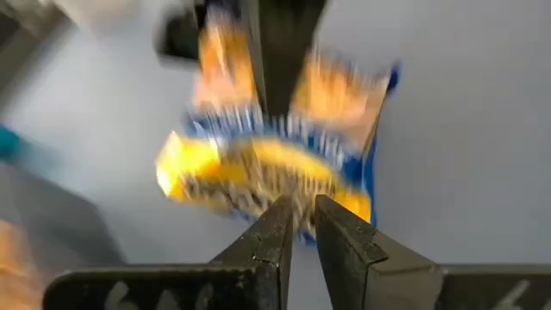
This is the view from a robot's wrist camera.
I need to know which is nearer the camera, the spot at (506, 235) or the spot at (148, 139).
(A) the spot at (506, 235)
(B) the spot at (148, 139)
=> A
Range to the spot at (325, 195)?
(A) 104mm
(B) 59mm
(C) 185mm
(D) 327mm
=> A
Is it the case that the spot at (398, 45) lies farther from the camera than the spot at (230, 47)?
(A) No
(B) Yes
=> B
Estimate how far from the lens the spot at (51, 210) is.
(A) 299mm
(B) 199mm
=> B
what depth is the spot at (309, 89) at
(A) 82mm
(B) 128mm
=> B
How far would I have to move to get from the spot at (398, 45) to the spot at (506, 235) in a straight line?
(A) 146mm
(B) 274mm
=> A
